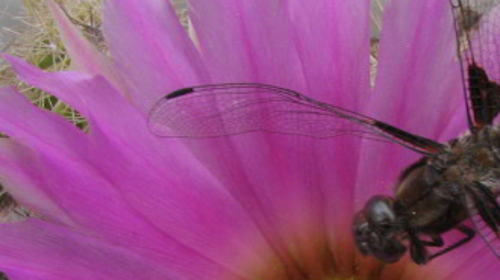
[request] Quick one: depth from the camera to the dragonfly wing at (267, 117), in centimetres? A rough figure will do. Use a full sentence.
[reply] The distance between the lens and the dragonfly wing at (267, 117) is 18 centimetres.
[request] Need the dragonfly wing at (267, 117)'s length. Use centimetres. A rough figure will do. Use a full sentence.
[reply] The overall length of the dragonfly wing at (267, 117) works out to 4 centimetres.
